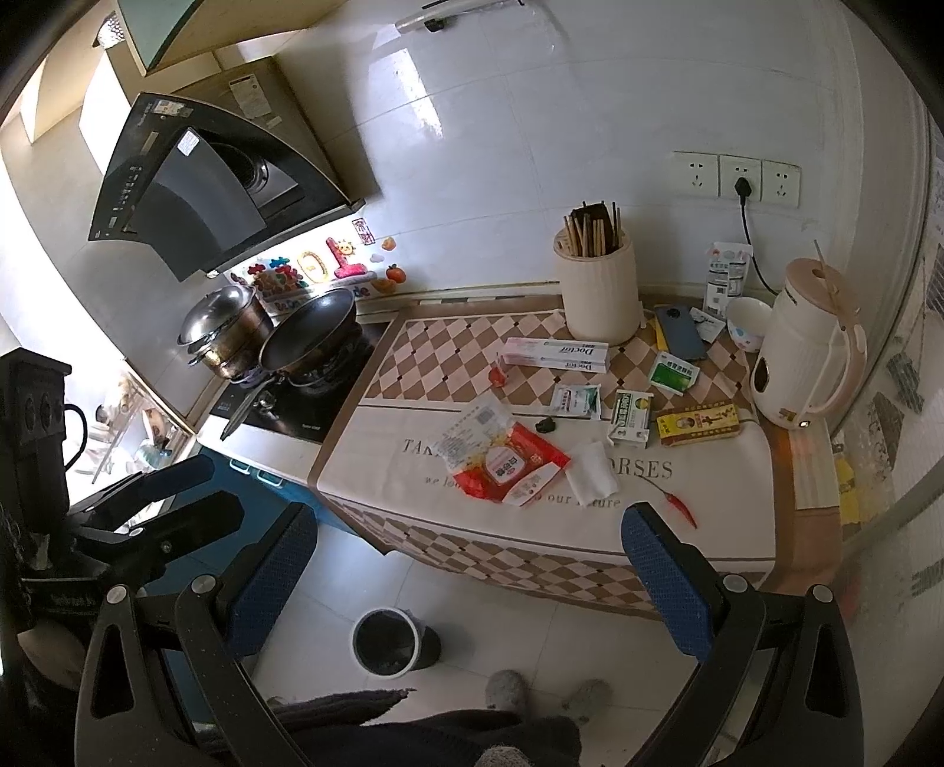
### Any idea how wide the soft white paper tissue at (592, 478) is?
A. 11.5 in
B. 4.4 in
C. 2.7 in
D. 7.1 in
C

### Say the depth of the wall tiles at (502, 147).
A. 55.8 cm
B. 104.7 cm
A

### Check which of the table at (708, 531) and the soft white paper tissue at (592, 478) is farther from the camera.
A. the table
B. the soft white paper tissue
B

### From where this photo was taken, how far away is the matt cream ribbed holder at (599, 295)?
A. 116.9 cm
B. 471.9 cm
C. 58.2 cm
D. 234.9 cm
C

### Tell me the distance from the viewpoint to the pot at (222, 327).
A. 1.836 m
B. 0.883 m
B

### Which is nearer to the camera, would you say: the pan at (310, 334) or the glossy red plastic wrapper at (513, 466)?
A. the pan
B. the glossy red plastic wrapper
B

